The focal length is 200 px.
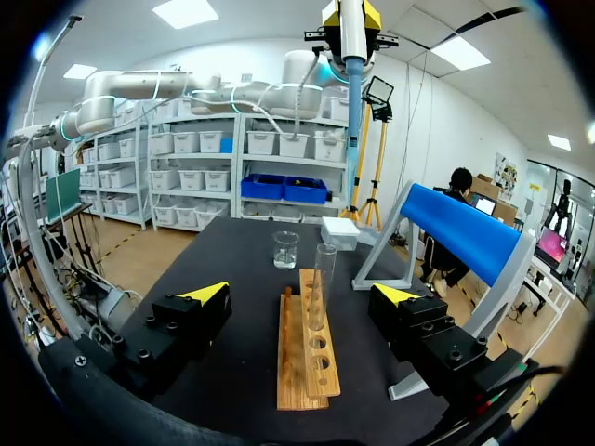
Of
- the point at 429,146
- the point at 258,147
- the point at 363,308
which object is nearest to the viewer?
the point at 363,308

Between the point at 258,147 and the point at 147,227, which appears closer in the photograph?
the point at 258,147

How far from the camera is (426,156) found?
7.649 feet

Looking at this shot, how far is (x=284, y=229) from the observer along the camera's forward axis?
2.399 feet

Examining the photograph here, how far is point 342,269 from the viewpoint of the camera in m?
0.51

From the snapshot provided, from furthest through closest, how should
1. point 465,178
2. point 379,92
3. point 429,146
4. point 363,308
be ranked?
point 429,146, point 379,92, point 465,178, point 363,308

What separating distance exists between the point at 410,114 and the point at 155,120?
10.621ft

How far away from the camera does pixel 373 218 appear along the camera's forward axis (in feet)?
8.41

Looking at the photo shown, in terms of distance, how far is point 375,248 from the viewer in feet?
1.34

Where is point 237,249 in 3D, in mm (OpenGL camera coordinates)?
(-189, -95, -556)

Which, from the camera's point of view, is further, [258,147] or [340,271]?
[258,147]

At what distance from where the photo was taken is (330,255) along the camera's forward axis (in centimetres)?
19.3

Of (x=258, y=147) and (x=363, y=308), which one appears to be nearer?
(x=363, y=308)

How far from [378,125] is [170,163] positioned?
110.94 inches

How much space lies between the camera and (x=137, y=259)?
1427 mm

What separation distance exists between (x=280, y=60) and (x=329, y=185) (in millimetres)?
1773

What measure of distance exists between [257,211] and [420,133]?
2.45 m

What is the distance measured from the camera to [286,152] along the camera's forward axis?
1.82 metres

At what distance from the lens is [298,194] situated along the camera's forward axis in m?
1.85

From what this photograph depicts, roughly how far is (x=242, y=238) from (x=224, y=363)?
44.2 centimetres

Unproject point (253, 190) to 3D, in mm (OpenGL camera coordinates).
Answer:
(-467, 259, -1859)

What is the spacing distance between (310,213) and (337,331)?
208.3 cm

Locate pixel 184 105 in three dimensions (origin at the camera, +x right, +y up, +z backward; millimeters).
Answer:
(-1264, 1212, -1589)
